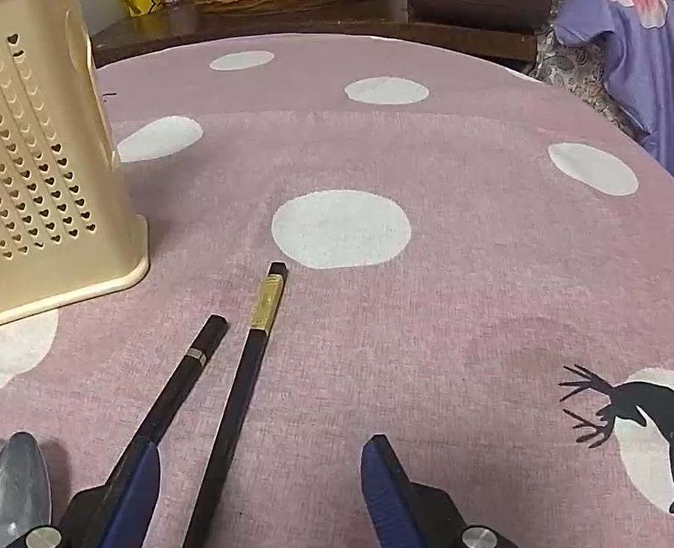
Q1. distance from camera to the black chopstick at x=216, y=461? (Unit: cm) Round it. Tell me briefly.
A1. Roughly 15 centimetres.

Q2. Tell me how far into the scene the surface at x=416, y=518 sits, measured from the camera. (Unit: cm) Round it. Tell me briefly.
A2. Its depth is about 8 centimetres.

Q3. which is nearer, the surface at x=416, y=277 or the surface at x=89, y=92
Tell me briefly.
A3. It looks like the surface at x=89, y=92 is nearer.

